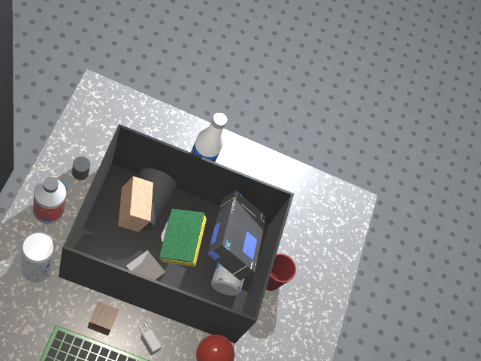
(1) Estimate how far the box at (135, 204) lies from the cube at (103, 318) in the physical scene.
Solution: 0.8 ft
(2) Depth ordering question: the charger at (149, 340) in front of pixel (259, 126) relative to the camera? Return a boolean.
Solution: true
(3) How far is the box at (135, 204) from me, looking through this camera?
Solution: 5.1 ft
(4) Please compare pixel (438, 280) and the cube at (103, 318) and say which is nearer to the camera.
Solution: the cube at (103, 318)
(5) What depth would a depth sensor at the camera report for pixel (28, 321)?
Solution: 5.1 ft
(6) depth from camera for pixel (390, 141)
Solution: 9.5 ft
